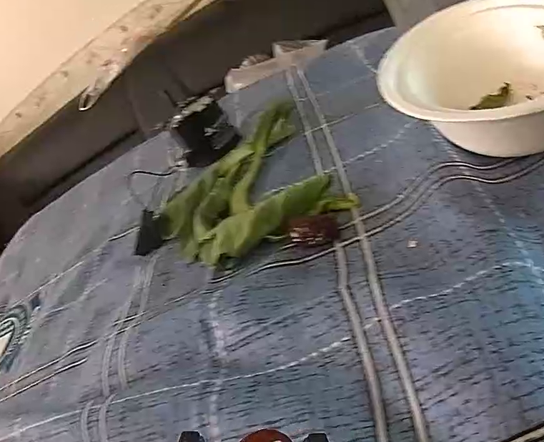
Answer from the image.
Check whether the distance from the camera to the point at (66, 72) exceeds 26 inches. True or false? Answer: True
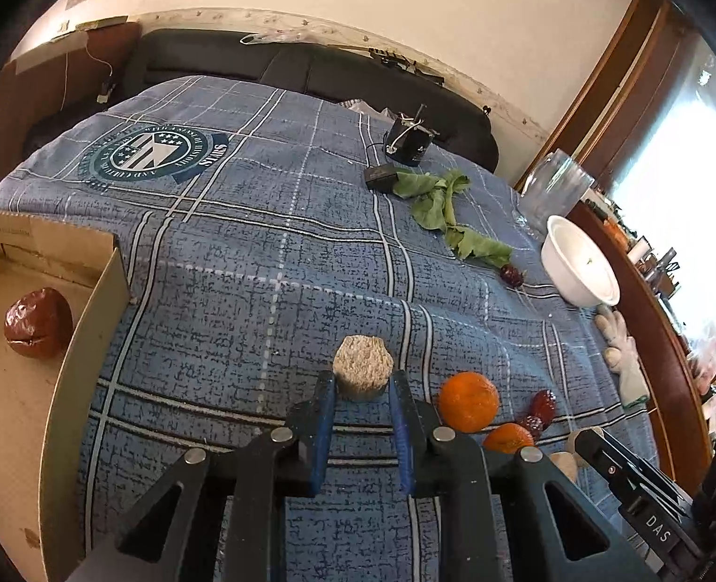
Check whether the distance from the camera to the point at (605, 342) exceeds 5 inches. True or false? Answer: True
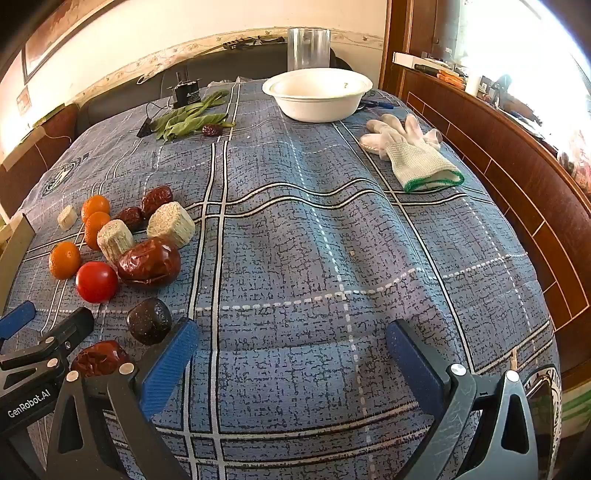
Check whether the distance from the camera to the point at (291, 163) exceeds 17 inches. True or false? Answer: False
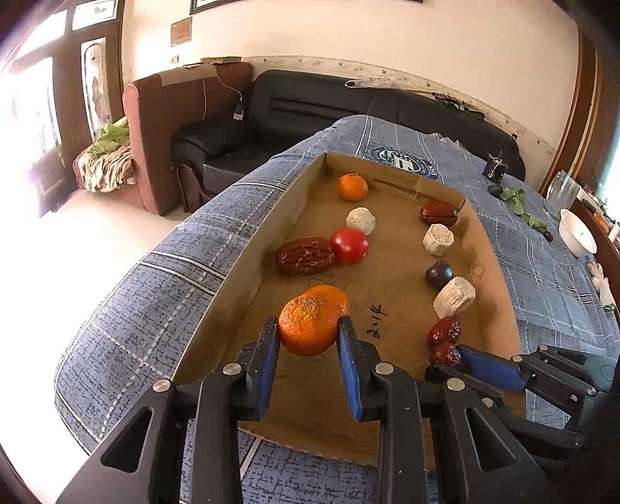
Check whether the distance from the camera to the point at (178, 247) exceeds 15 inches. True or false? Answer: False
